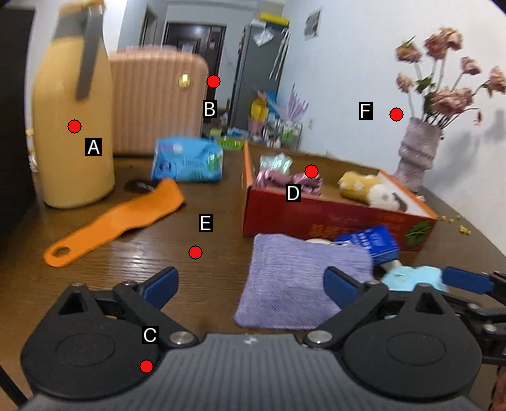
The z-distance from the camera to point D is 0.497 meters.
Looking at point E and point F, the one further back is point F.
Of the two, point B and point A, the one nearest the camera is point A.
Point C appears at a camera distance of 0.044 meters.
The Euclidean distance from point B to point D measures 4.333 meters.
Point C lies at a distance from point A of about 0.322 meters.
